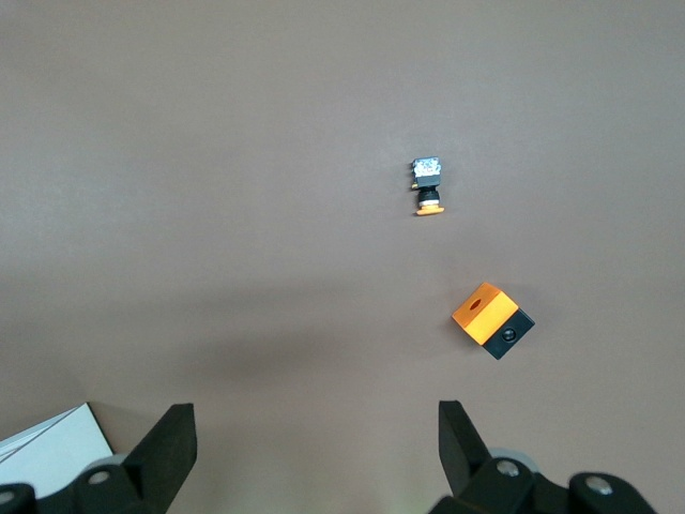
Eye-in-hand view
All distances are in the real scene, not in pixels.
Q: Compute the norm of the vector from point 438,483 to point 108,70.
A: 31.6 inches
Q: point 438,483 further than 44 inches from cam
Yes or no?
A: no
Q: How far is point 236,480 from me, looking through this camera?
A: 26.1 inches
